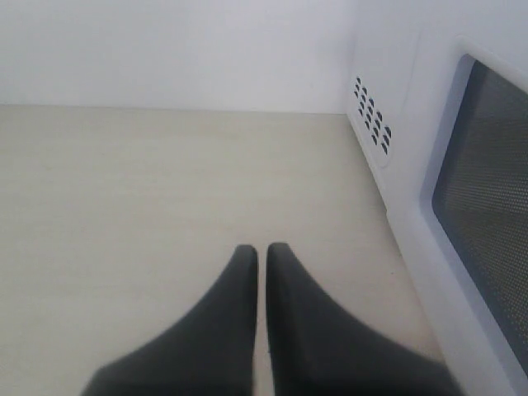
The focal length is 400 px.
Is the microwave at pixel (437, 107) leftward or rightward of the gripper? Use a full sentence.
Answer: The lateral correction needed for the microwave at pixel (437, 107) is to the right.
How far does the TCP still need to travel forward to reach the level of the microwave at pixel (437, 107)? Use a full sentence.
Answer: Along the tool axis, the microwave at pixel (437, 107) sits beyond the tool tip by 19.8cm.
